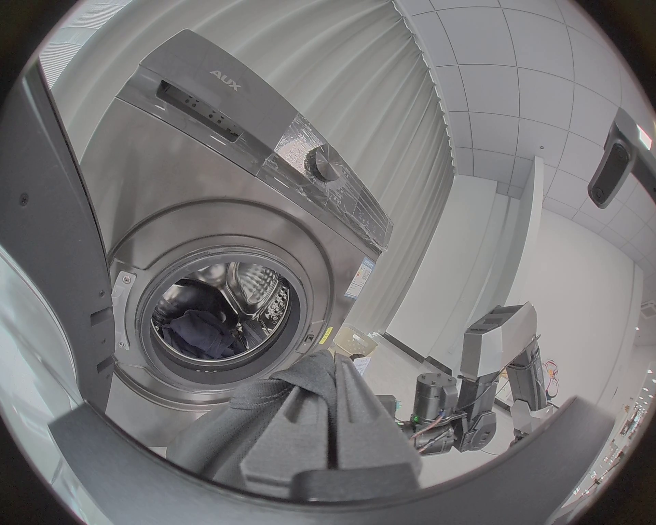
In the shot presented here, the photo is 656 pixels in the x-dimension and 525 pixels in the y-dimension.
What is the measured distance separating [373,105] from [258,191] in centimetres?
116.8

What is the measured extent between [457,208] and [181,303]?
123.83 inches

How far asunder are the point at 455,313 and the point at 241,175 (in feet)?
8.804

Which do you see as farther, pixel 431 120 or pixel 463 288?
pixel 463 288

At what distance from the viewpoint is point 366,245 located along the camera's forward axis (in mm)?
413

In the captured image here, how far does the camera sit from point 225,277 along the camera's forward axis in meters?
0.498

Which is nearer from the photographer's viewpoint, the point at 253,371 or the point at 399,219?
the point at 253,371

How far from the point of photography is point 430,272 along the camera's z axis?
2.265 m

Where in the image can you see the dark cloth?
(272, 403)

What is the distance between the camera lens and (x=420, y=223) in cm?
187.9

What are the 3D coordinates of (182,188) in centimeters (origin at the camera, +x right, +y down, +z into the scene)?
(-16.7, -8.4, 15.9)

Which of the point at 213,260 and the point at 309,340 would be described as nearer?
the point at 213,260

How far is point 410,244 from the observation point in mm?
1878

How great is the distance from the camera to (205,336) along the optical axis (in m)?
0.409

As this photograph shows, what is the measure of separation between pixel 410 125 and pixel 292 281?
5.355ft

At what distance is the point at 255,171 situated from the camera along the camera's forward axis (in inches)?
8.05

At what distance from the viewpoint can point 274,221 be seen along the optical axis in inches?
10.32

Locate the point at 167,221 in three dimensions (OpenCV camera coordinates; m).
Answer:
(-0.193, -0.048, 0.165)
